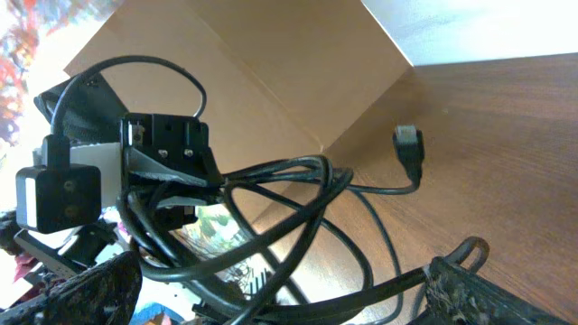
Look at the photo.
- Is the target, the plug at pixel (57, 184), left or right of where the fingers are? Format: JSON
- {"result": "left"}
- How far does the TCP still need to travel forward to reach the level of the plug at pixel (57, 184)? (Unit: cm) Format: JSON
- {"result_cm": 9.4}
